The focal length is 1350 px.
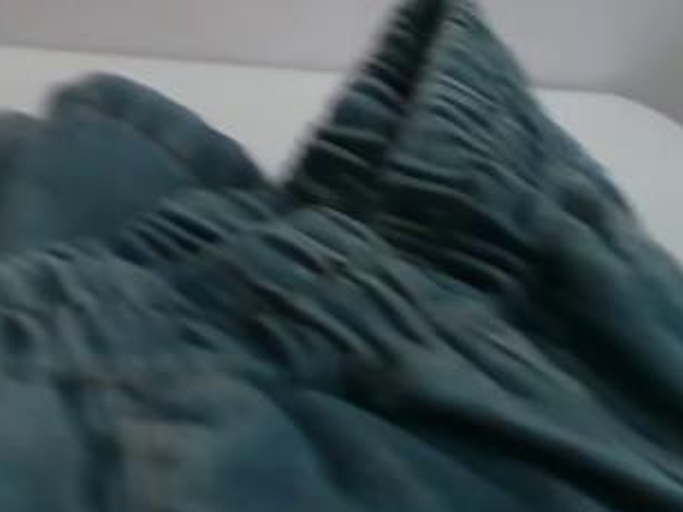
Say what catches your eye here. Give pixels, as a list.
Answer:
- ruffled waist [294,272]

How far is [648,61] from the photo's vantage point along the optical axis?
708mm

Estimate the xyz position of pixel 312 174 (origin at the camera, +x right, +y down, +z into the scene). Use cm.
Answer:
(-0.7, -1.9, 31.7)

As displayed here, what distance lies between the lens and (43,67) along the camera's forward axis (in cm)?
41.7

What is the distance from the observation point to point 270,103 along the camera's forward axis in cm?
47.3

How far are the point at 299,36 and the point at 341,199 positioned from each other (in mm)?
209

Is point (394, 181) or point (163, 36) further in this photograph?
point (163, 36)

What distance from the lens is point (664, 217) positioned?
0.546m

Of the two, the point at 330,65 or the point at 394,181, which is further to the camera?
the point at 330,65

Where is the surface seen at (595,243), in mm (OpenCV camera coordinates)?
(57, -3, 308)

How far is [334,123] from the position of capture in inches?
12.60

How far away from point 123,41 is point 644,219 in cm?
21.6

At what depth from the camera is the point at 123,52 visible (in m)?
0.453

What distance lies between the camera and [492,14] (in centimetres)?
58.9

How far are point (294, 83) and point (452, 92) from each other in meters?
0.191

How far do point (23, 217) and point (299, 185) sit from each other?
2.56 inches

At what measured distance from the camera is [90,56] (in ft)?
1.445
